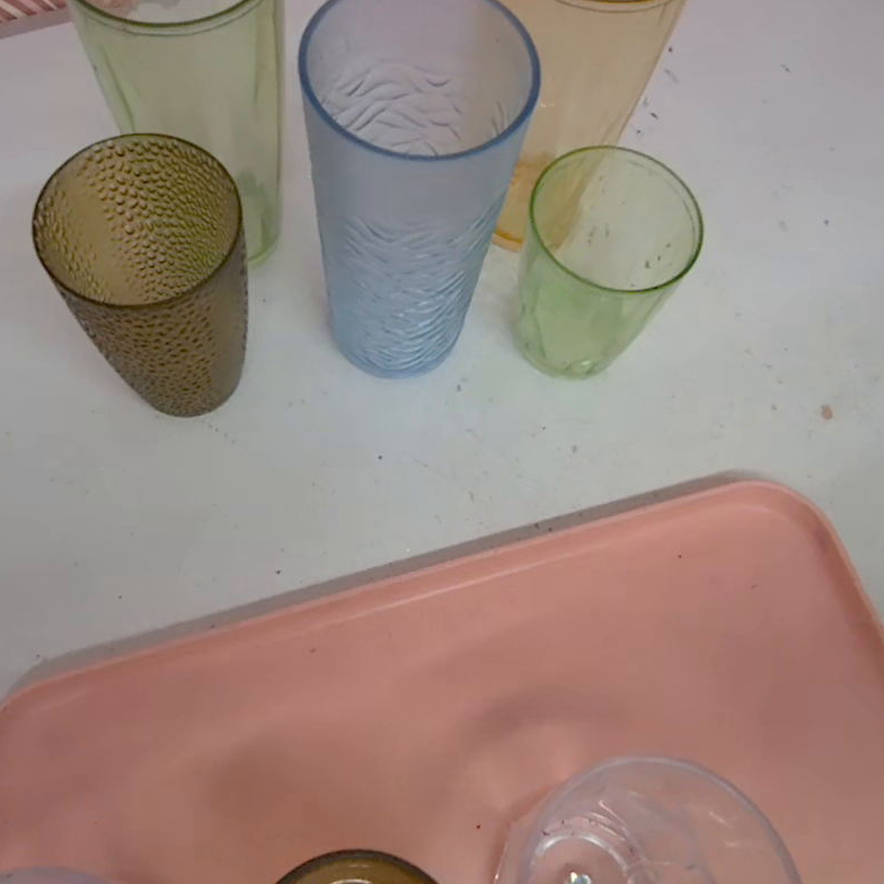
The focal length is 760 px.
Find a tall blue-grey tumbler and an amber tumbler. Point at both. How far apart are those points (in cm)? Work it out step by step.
Tall blue-grey tumbler: at (415, 59), depth ~ 29.4 cm
Amber tumbler: at (138, 209), depth ~ 32.3 cm
Gap in the image plane ~ 12.5 cm
Depth gap = 32.3 - 29.4 = 2.9 cm
Straight-line distance = sqrt(gap in the image plane**2 + depth gap**2) = sqrt(12.5**2 + 2.9**2) = 12.8 cm
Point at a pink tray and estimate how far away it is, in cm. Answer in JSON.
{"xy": [378, 716], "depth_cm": 31.6}
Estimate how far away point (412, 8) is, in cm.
27.9
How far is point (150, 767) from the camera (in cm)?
30.5
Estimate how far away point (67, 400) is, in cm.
36.4
